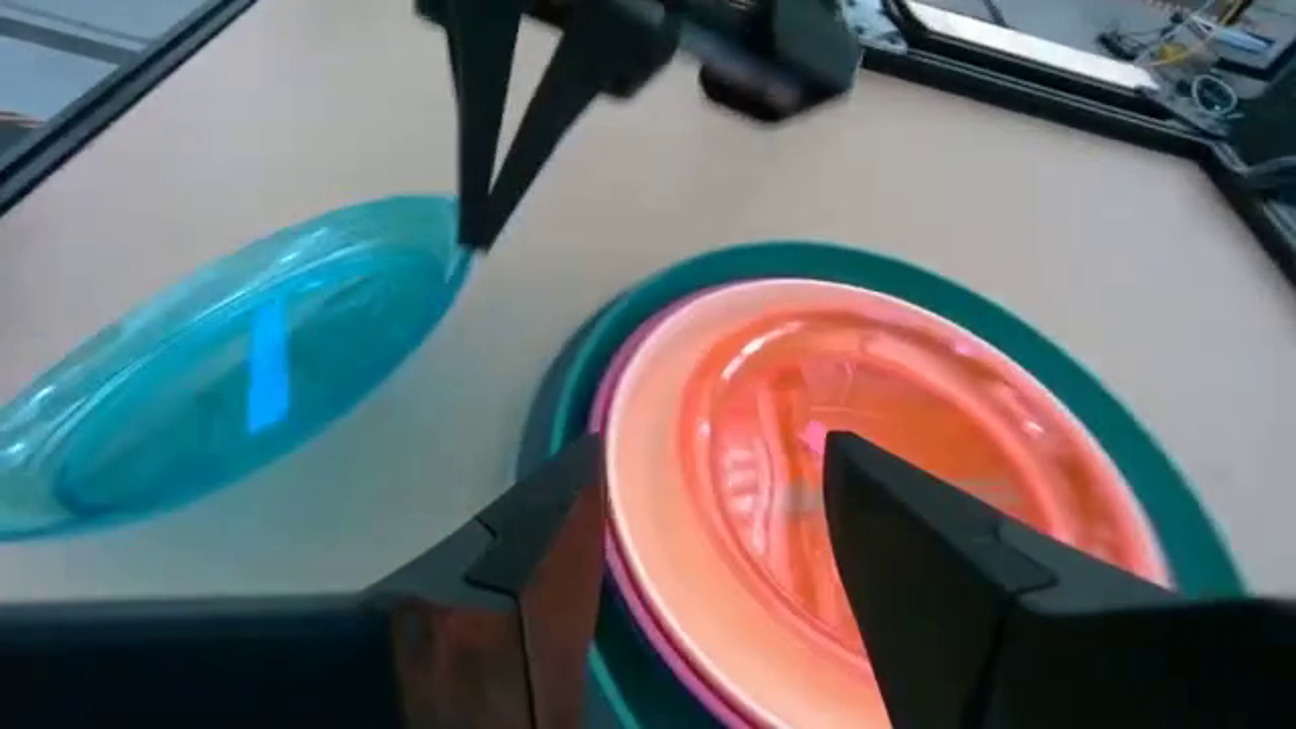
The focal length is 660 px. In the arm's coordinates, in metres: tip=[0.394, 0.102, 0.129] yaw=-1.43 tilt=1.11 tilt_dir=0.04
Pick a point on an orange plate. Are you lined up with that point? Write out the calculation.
Orange plate: pixel (912, 401)
Spot straight below the gripper: (622, 661)
Error right in the picture ≈ 0.112 m
Error up in the picture ≈ 0.103 m
Picture right, in the arm's axes = (cos(yaw), sin(yaw)) = (cos(-1.43), sin(-1.43)) = (0.140, -0.990)
Picture up, in the arm's axes = (-sin(yaw), cos(yaw)) = (0.990, 0.140)
Move = error right · picture right + error up · picture up = 0.112 · (0.140, -0.990) + 0.103 · (0.990, 0.140) = (0.118, -0.096) m
New position = tip + move = (0.394, 0.102) + (0.118, -0.096) = (0.512, 0.006) m
Distance to move = √(0.118² + (-0.096)²) = 0.152 m
Lined up (within 0.02 m)? 0.152 ≥ 0.02, so no
